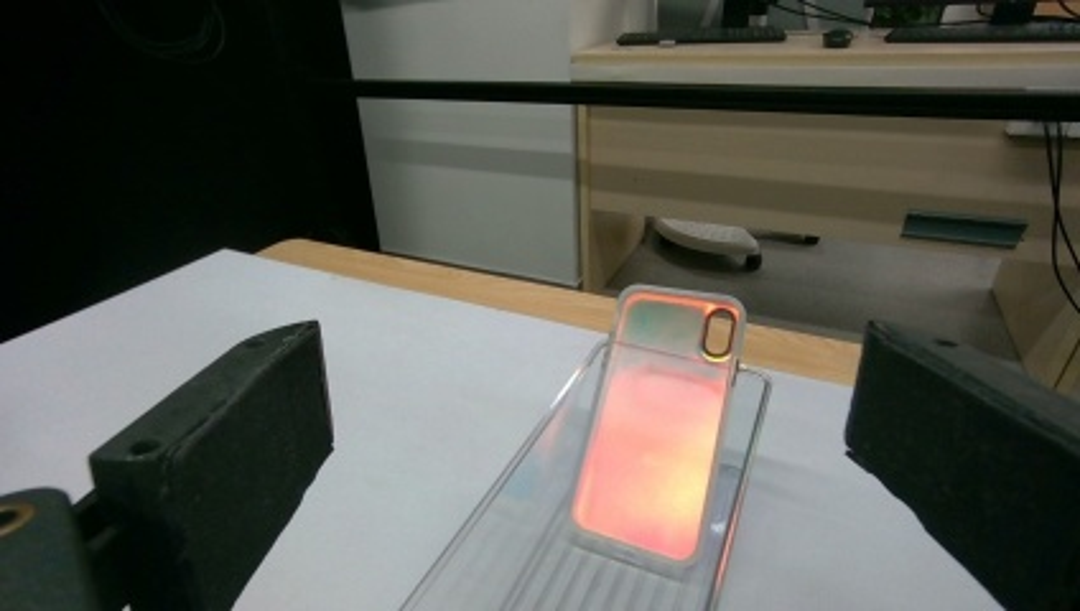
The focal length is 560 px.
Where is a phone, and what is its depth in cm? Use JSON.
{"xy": [650, 462], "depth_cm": 29.5}
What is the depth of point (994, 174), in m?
1.12
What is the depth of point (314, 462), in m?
0.09
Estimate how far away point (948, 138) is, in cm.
112.4
